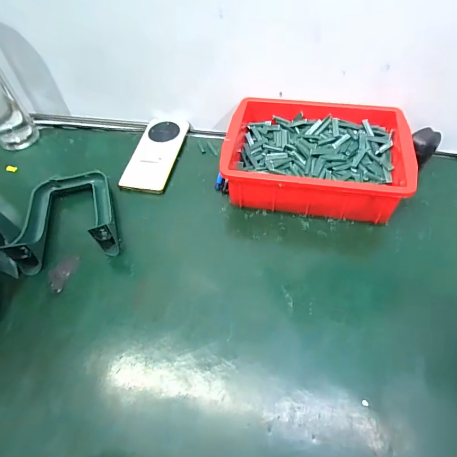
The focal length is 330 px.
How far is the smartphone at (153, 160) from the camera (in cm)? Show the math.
Opposite edges: (169, 119), (139, 190)
True size parallel to the image plane ≈ 12.9 cm
Apparent size = √((169 − 139)² + (190 − 119)²) = 77 px
Depth = focal length × true size ÷ apparent size = 330 × 12.9 ÷ 77 = 55.3 cm
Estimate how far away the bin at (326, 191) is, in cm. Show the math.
Opposite edges: (220, 149), (418, 169)
True size parallel to the image plane ≈ 29.8 cm
Apparent size = √((418 − 220)² + (169 − 149)²) = 199 px
Depth = focal length × true size ÷ apparent size = 330 × 29.8 ÷ 199 = 49.4 cm
